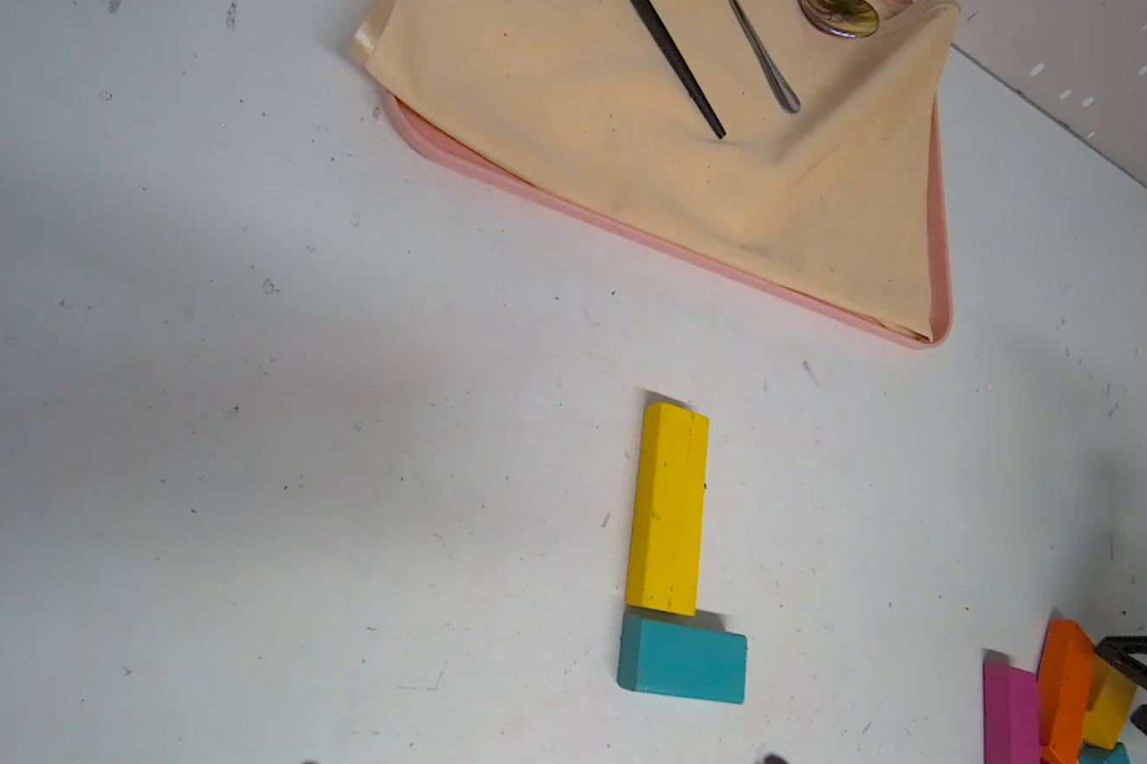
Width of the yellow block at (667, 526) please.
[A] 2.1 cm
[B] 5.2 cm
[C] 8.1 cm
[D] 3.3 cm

D

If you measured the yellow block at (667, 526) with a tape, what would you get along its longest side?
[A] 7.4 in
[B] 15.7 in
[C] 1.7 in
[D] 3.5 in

D

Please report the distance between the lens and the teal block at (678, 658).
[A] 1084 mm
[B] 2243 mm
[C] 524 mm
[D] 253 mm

D

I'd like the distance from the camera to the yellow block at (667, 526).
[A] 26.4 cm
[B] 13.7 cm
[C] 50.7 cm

A

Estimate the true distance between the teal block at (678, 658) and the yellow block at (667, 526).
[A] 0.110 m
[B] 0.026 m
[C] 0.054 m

C

